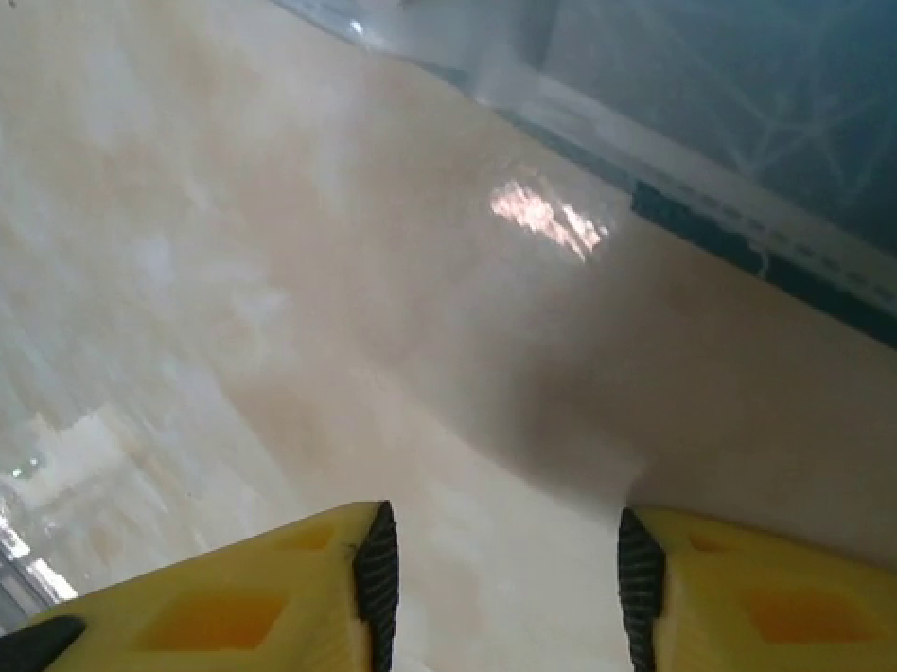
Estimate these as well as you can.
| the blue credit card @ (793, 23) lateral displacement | right by 1 in |
